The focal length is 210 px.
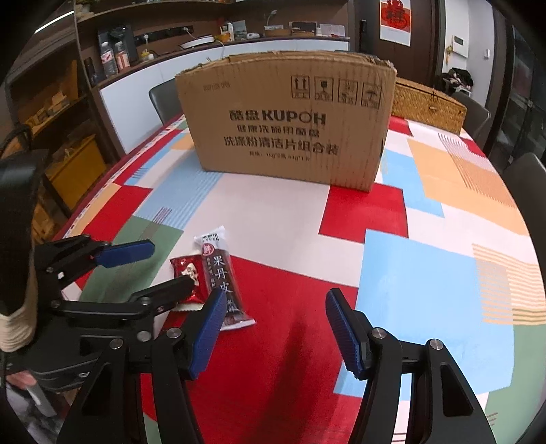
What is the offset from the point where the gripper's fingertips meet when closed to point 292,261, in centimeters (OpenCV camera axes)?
(1.4, -1.3, 5.8)

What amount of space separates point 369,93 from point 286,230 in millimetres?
155

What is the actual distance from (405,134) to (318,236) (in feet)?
1.122

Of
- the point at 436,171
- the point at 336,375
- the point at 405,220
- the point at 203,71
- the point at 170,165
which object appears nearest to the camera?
the point at 336,375

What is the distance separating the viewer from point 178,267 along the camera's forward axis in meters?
0.173

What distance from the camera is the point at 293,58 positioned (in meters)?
0.133

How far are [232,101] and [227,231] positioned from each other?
0.452 feet

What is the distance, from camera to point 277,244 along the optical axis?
200mm

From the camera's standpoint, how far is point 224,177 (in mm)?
274

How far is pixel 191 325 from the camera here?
0.082m

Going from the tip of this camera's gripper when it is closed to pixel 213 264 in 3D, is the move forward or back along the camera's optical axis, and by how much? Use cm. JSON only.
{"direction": "forward", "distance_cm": 4.4}

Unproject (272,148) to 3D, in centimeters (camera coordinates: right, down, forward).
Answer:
(-0.4, -9.8, 22.4)

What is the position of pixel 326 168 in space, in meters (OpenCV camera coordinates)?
(0.057, -0.075, 0.225)

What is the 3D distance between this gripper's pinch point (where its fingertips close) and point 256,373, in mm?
67

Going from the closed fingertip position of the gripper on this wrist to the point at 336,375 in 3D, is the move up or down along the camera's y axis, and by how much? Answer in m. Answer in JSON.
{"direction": "down", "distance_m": 0.066}

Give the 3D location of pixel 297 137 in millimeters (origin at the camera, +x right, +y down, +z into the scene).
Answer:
(22, -102, 203)

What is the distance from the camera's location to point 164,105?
66.6 centimetres

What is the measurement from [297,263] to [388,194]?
0.149 meters

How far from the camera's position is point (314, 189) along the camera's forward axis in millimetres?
243

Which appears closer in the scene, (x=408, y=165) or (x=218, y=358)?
(x=218, y=358)

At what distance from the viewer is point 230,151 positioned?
0.243m

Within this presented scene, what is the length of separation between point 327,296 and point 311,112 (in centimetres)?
16.3

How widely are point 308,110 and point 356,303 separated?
0.178m

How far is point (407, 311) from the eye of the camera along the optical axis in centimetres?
14.5

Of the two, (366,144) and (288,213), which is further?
(288,213)

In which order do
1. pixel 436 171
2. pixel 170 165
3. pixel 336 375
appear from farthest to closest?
pixel 170 165 > pixel 436 171 > pixel 336 375

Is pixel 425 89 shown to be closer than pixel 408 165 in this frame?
No
